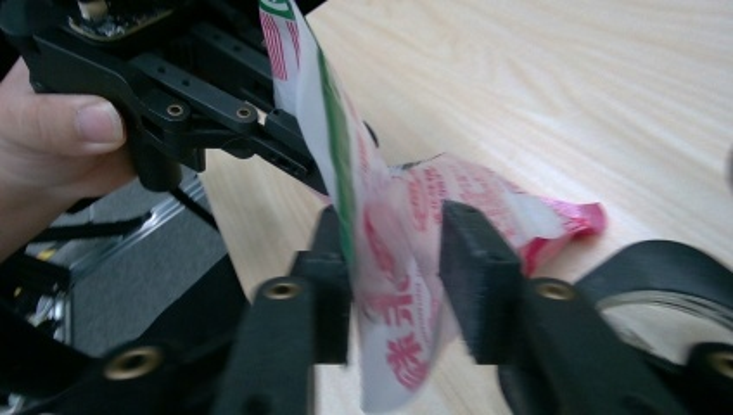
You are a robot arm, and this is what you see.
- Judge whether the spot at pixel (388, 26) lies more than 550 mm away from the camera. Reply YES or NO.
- NO
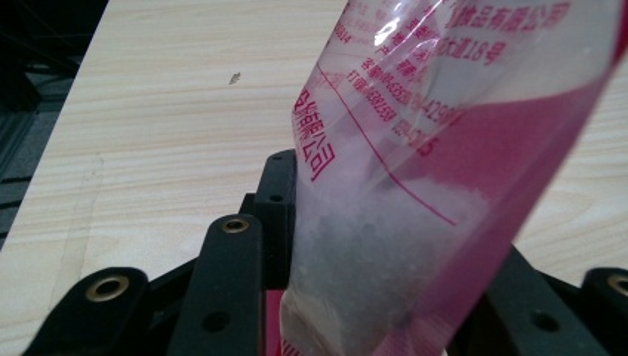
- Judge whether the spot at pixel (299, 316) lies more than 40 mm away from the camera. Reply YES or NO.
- YES
